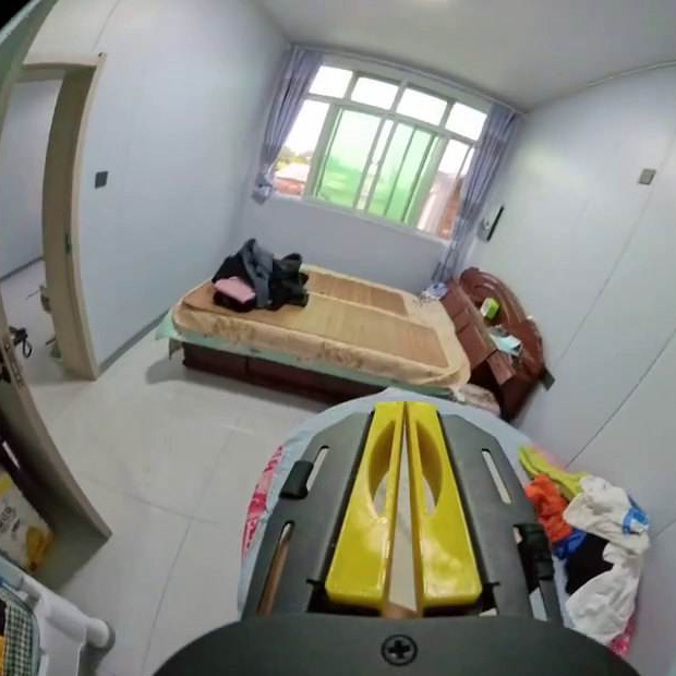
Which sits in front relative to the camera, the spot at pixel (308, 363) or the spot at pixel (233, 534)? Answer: the spot at pixel (233, 534)
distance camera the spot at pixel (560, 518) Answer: approx. 0.78 metres
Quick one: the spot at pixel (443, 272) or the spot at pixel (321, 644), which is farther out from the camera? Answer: the spot at pixel (443, 272)
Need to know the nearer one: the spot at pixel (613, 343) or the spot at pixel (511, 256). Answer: the spot at pixel (613, 343)
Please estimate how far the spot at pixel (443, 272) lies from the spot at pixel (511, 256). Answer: approx. 1.39 metres
